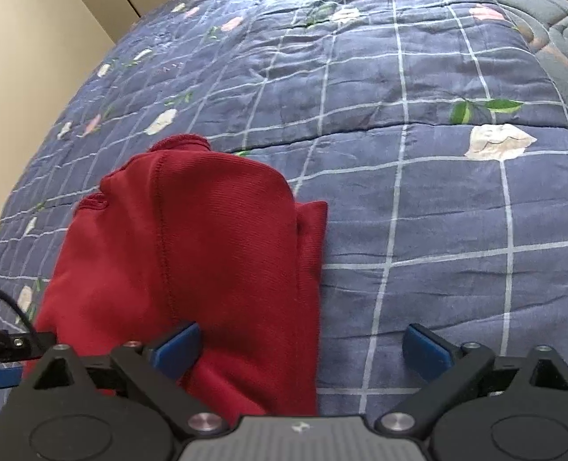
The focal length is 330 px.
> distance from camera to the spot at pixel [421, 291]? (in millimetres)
158
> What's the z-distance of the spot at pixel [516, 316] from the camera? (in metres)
0.129
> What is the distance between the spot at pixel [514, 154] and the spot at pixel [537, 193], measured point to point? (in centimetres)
3.5
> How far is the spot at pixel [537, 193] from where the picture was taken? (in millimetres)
152
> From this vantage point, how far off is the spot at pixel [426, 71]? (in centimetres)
23.9
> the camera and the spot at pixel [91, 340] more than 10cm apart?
Yep
